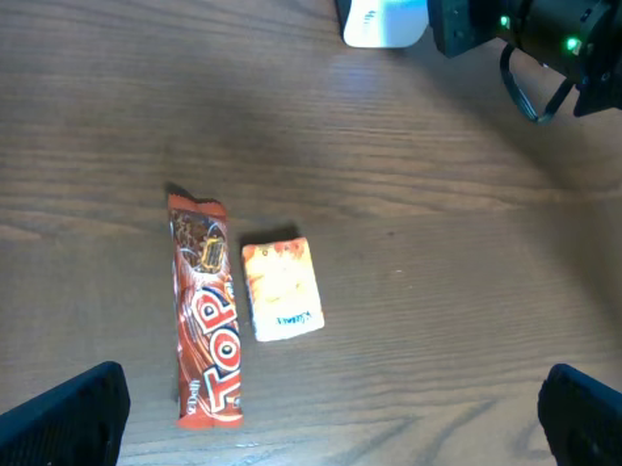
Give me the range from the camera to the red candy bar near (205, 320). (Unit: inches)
12.6 inches or so.
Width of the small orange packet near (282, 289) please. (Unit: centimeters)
Looks like 5.2 centimeters.
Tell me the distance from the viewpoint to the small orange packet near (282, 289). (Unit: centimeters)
Its depth is about 33.3 centimeters.
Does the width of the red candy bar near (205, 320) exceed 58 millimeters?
no
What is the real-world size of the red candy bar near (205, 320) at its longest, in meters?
0.178 meters or so.
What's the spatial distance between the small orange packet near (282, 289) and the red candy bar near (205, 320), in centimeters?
Just about 6.3 centimeters.
